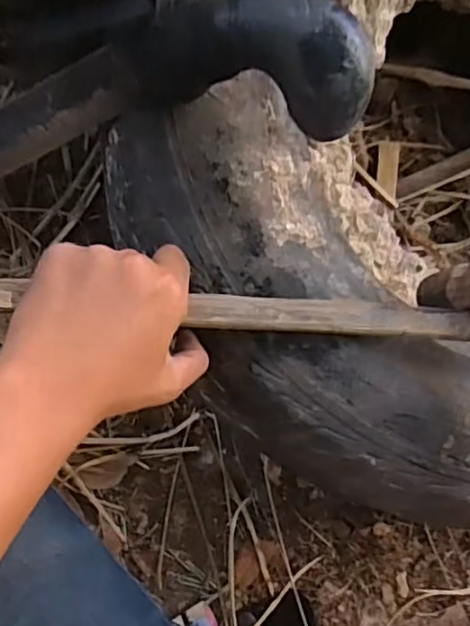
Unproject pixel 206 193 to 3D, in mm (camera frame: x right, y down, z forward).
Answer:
(-18, -64, 383)

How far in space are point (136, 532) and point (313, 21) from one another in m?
0.403

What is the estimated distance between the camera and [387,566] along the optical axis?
0.560 meters

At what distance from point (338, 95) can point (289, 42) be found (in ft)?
0.107

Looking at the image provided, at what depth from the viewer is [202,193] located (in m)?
0.383

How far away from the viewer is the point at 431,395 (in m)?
0.382

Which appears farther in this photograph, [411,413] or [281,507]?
[281,507]

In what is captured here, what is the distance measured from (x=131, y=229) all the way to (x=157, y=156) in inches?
1.88

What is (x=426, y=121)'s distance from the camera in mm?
656

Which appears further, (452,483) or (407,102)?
(407,102)

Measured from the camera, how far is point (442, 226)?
0.647 m

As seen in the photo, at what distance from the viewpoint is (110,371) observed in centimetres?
31.3

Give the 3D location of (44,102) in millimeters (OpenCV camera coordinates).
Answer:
(-125, -131, 436)

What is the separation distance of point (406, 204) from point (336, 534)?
32.2cm

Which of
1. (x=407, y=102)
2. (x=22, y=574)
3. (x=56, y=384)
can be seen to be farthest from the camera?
(x=407, y=102)

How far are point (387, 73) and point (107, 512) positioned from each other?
1.551 feet

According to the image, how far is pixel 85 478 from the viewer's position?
0.513m

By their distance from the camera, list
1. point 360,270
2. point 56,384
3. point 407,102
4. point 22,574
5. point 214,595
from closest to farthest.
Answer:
1. point 56,384
2. point 22,574
3. point 360,270
4. point 214,595
5. point 407,102

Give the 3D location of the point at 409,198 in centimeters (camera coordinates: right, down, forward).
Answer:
(16.3, -10.0, 64.0)

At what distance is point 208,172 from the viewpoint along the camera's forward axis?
1.264 ft

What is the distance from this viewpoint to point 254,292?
14.66 inches

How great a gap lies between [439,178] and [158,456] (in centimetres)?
37.5

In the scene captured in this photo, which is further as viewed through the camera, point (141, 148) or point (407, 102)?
point (407, 102)
